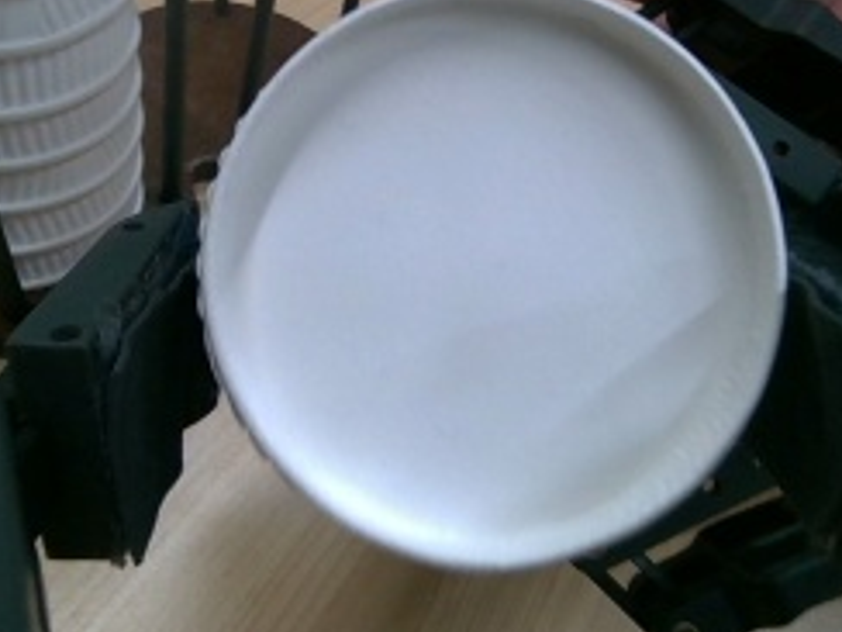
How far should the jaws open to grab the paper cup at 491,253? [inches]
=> 2.4 in
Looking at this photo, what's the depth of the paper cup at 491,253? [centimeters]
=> 8.5 cm
